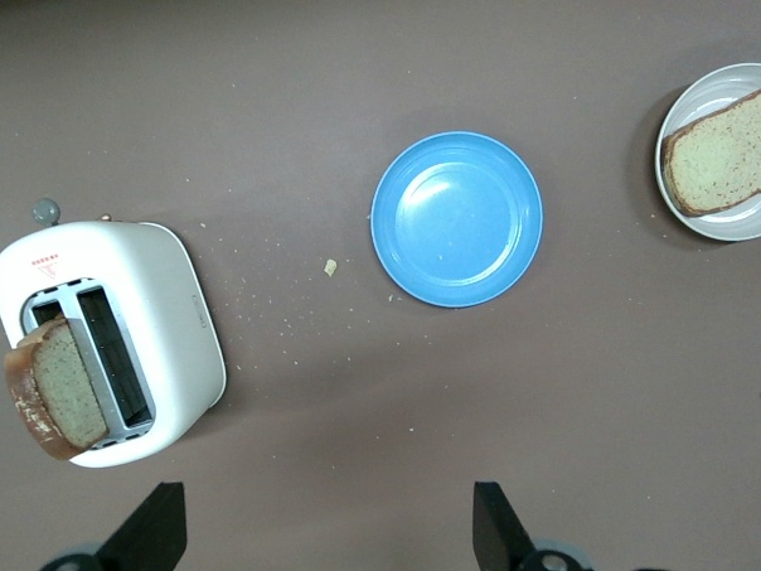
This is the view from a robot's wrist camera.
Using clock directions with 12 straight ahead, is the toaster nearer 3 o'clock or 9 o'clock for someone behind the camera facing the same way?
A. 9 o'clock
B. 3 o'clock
A.
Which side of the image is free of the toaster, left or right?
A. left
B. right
B.
